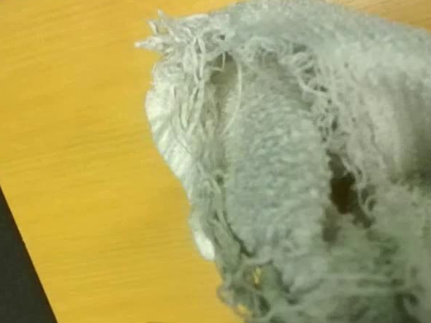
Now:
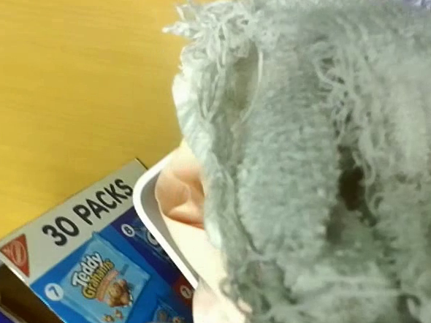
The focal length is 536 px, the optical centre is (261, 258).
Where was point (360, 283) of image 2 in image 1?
moved
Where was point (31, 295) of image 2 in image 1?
out of view
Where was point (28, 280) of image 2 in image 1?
out of view
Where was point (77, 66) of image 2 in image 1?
hidden
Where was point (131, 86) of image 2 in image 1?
hidden
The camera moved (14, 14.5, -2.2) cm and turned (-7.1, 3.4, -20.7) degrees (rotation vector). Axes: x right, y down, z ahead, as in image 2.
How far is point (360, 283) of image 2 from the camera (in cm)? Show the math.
Match in image 1: it moved, so can't triangulate
Depth by eye ~ 11.4 cm
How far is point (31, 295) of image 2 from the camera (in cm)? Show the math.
Match in image 1: out of view, so can't triangulate
Depth by eye ~ 52.3 cm
